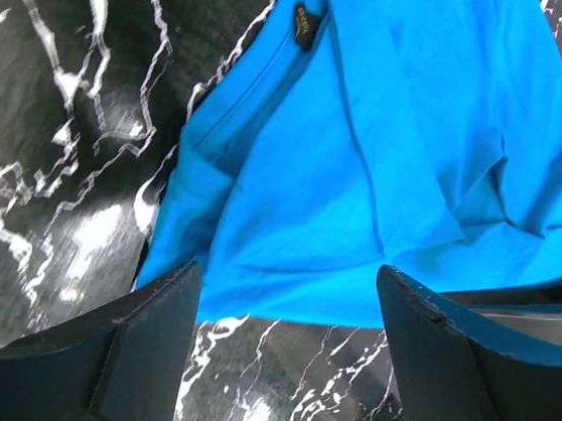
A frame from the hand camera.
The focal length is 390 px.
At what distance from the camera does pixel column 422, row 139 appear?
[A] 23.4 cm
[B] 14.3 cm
A
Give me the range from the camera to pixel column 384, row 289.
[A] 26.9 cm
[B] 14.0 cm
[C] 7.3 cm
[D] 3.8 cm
B
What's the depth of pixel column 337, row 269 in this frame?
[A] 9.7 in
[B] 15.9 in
A
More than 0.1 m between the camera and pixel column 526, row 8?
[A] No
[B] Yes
B
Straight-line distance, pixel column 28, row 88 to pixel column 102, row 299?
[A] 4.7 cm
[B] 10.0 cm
B
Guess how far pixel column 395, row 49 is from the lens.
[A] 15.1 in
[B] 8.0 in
B
